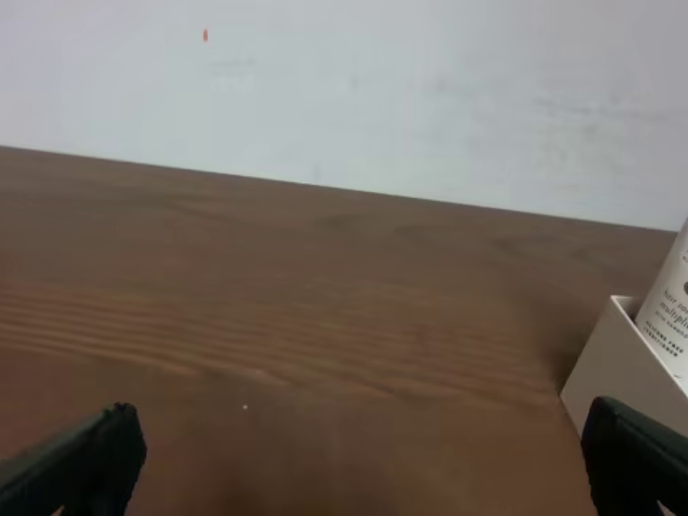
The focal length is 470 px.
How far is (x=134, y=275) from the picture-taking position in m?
0.407

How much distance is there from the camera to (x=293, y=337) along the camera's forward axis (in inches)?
14.23

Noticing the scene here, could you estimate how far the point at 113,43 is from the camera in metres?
0.544

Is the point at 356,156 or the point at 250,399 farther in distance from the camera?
the point at 356,156

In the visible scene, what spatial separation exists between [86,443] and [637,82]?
629 mm

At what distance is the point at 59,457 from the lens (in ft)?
0.234

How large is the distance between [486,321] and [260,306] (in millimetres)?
195

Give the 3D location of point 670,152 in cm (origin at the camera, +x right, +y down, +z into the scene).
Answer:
(40.2, -13.0, 56.1)

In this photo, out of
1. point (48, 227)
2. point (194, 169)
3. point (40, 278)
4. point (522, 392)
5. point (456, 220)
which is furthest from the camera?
point (194, 169)

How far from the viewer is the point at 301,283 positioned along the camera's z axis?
42.4 cm

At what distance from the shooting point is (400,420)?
0.993 ft

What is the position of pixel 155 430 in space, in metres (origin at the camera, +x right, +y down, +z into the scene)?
(-0.112, 0.103, 0.278)

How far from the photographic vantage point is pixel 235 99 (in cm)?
56.8

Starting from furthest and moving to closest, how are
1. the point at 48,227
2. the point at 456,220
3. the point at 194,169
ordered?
the point at 194,169
the point at 456,220
the point at 48,227

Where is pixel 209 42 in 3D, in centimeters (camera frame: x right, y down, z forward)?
(-15.4, -24.8, 53.6)

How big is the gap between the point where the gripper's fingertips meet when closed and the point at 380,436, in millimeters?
212

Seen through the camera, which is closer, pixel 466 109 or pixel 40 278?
pixel 40 278

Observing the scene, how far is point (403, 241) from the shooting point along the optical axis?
511 millimetres

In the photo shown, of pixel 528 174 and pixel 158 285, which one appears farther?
pixel 528 174

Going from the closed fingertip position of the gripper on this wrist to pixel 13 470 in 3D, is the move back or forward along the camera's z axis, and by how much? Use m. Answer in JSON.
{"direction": "back", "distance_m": 0.029}

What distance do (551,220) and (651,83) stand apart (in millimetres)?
189

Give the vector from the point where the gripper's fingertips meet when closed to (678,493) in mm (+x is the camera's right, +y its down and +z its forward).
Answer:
(49, 1, -28)

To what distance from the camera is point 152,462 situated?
0.260 metres

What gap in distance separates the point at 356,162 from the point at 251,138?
0.446ft

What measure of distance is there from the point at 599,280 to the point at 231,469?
16.30 inches

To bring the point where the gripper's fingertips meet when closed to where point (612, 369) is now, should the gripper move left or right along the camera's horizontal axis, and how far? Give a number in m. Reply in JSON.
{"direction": "right", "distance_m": 0.161}

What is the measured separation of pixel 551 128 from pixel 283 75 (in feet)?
1.074
